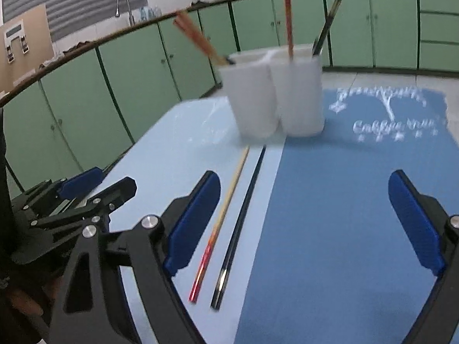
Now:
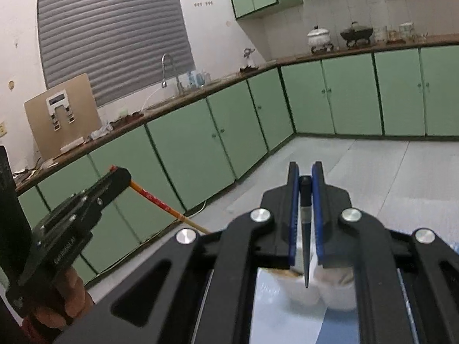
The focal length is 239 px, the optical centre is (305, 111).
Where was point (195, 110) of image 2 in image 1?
[146, 35]
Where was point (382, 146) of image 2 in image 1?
[330, 77]
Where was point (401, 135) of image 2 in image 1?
[349, 66]
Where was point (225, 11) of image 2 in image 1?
out of view
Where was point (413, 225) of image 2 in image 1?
hidden
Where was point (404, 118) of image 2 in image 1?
[352, 49]
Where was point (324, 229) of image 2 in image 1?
on the gripper
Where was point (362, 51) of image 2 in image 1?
out of view
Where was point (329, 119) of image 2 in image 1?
hidden
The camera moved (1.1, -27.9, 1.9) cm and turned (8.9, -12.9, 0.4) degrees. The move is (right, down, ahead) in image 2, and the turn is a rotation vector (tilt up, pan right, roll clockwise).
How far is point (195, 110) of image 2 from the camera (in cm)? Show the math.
Same point in image 1: (146, 35)
Lens distortion: too large to triangulate
Depth ≈ 152.6 cm
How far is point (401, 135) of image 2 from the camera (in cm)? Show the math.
Same point in image 1: (349, 66)
Lens distortion: too large to triangulate
Depth ≈ 185.5 cm
